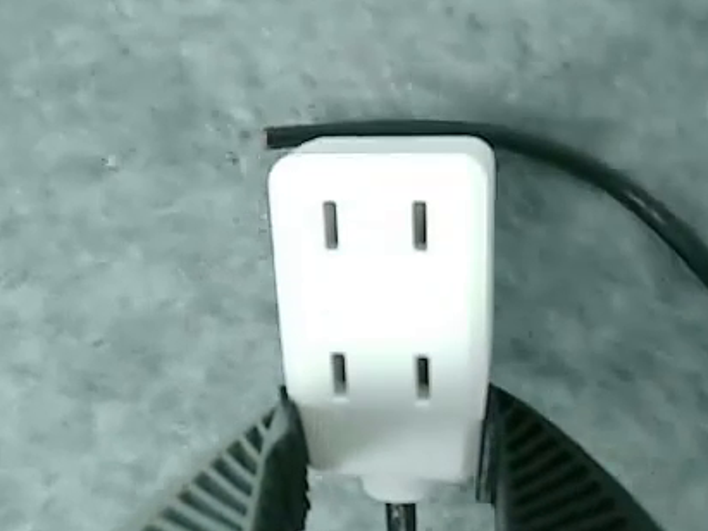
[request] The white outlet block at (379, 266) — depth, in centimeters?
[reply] 11 cm
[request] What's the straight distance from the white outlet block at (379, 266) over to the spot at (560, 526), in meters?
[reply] 0.04 m
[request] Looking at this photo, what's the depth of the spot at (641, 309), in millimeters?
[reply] 143 mm
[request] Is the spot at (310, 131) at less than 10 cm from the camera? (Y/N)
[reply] N
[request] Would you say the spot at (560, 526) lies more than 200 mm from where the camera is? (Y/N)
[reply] N
